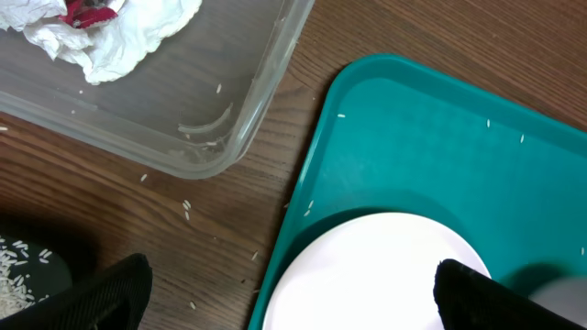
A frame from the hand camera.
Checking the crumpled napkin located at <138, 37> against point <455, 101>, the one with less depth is the crumpled napkin located at <138, 37>.
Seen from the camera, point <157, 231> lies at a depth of 218 millimeters.
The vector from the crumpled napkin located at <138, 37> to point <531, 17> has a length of 329 millimeters.
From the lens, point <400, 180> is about 245 millimeters away.
